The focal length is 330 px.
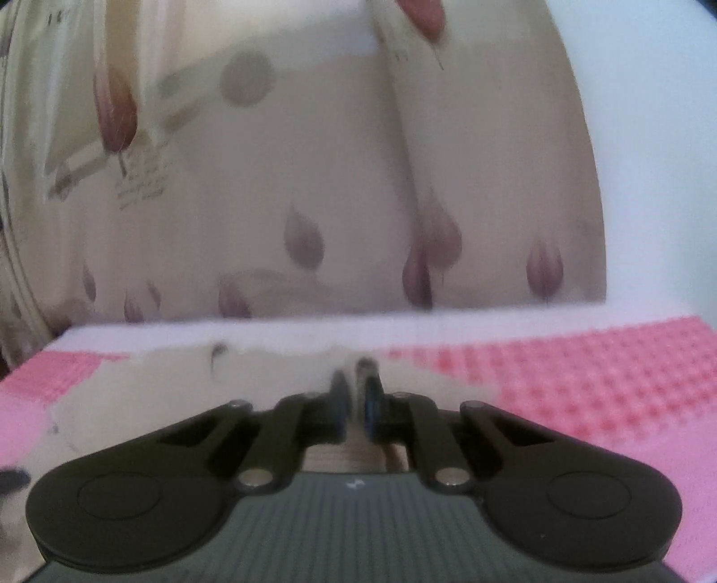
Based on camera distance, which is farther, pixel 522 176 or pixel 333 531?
pixel 522 176

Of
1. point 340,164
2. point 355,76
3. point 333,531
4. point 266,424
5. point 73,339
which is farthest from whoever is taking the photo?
point 73,339

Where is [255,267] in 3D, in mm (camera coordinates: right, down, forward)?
(-144, -52, 460)

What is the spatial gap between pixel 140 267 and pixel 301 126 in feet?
1.212

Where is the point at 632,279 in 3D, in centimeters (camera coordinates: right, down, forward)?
(39.7, -3.6, 36.5)

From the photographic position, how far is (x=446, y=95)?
10.70 inches

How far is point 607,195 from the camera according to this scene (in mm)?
325

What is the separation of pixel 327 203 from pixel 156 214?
0.900 ft

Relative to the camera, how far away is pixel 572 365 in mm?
291

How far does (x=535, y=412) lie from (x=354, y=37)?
42.6 cm

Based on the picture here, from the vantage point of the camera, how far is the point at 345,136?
13.97 inches

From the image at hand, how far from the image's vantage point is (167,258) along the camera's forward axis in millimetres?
470

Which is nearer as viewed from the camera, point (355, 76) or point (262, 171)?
point (355, 76)

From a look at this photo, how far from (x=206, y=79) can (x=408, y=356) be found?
0.431 meters

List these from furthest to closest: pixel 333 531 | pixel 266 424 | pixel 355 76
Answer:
1. pixel 355 76
2. pixel 266 424
3. pixel 333 531

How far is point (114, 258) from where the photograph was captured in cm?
50.4

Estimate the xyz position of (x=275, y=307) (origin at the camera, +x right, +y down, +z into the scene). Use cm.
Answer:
(-12.0, 0.5, 48.5)

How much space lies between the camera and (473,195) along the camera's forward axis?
1.073 ft

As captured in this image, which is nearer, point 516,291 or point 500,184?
point 500,184

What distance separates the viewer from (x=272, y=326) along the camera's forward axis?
47.1 centimetres

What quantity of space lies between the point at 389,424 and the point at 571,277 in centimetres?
40.6

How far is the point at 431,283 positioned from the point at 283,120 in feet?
0.888

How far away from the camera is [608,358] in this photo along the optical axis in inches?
11.19
